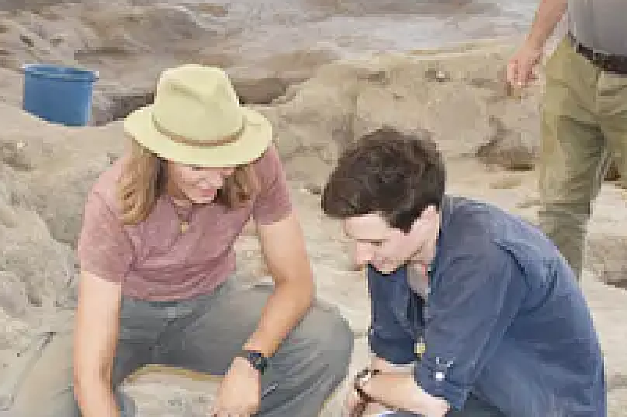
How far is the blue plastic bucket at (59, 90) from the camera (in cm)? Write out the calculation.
Edge pixels: (22, 93), (93, 93)
True size ≈ 30.4 cm
Size in pixels = 93 - 22 = 71 px
Focal length ≈ 1270 px
Distance from the camera = focal length * true size / size in pixels = 1270 * 30.4 / 71 = 543.8 cm
